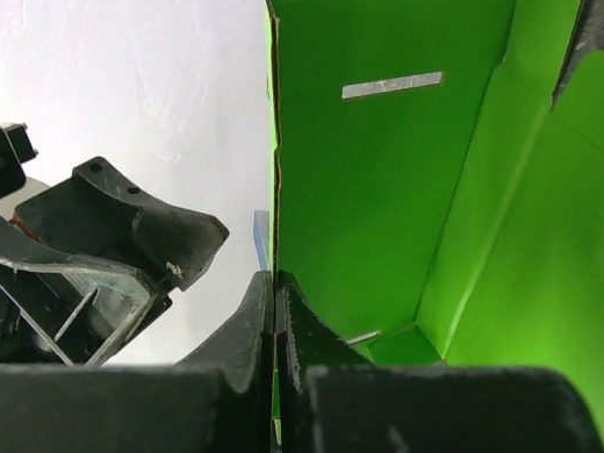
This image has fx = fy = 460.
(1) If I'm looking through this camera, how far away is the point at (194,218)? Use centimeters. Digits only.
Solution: 22.4
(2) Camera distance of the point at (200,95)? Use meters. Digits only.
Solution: 0.680
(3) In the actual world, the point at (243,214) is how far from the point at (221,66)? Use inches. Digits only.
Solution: 9.1
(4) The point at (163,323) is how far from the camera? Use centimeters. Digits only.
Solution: 77.4
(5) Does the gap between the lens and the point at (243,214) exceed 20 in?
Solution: yes
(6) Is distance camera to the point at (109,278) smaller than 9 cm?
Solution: no
